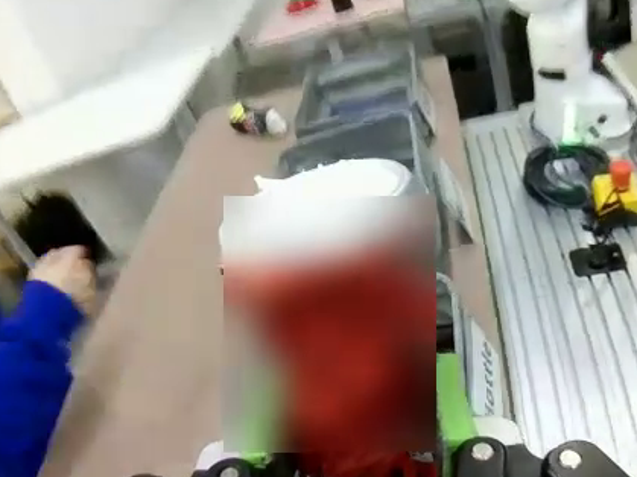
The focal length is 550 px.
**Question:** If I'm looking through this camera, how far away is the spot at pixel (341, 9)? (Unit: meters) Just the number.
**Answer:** 2.090

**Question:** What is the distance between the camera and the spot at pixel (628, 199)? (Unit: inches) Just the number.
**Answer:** 30.8

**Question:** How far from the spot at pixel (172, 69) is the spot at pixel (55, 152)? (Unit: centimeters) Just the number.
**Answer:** 51.1

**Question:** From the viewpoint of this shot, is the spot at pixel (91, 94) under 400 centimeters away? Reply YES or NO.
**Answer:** YES

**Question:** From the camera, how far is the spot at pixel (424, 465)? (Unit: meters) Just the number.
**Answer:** 0.124

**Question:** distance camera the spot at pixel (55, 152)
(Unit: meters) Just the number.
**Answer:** 1.540

